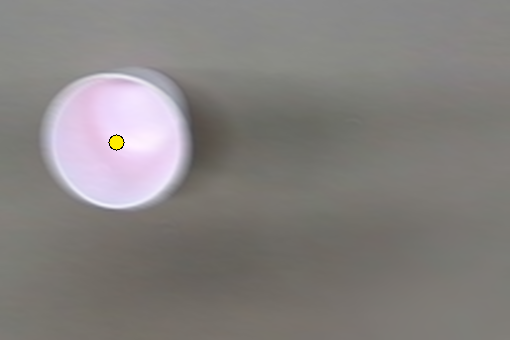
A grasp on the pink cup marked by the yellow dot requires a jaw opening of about 0.084 m.
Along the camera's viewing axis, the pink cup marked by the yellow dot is 0.531 m out.
